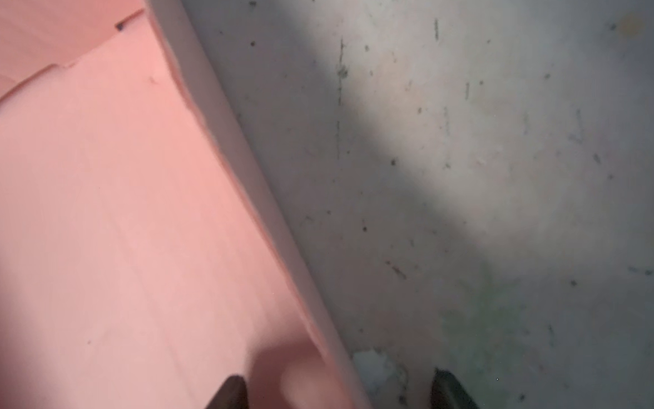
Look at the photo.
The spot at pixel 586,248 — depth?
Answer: 95 mm
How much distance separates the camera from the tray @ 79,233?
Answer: 109 mm
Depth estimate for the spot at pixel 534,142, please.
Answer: 96 mm
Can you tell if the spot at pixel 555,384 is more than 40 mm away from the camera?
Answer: yes
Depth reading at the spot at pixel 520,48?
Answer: 95 mm
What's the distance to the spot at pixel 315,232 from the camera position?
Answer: 103 mm
